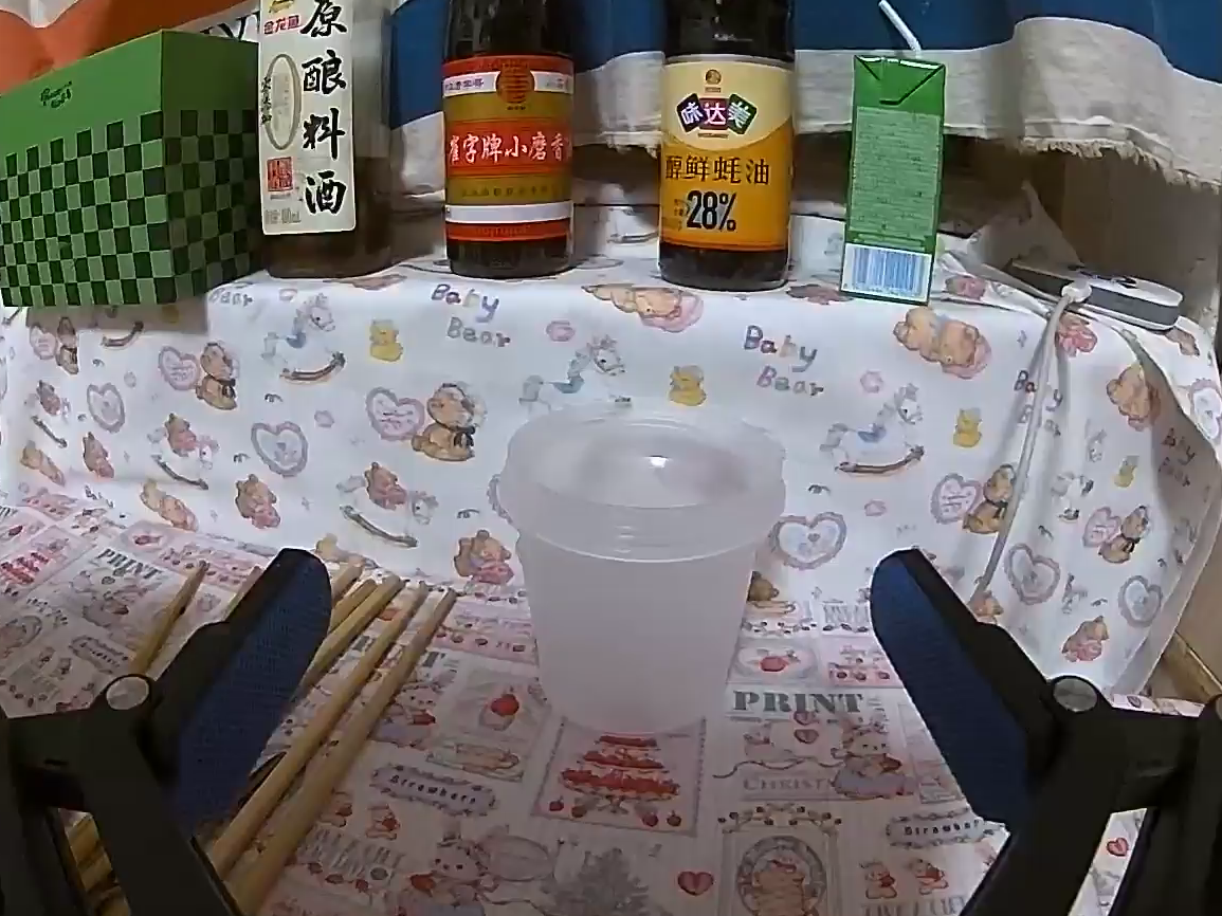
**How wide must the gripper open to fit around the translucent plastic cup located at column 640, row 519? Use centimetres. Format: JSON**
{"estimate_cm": 7.3}

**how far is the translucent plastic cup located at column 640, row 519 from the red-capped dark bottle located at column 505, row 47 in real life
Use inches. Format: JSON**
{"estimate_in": 8.3}

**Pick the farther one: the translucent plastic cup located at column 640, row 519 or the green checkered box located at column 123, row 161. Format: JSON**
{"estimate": "green checkered box"}

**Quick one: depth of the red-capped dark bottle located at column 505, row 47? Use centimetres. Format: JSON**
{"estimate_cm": 26.3}

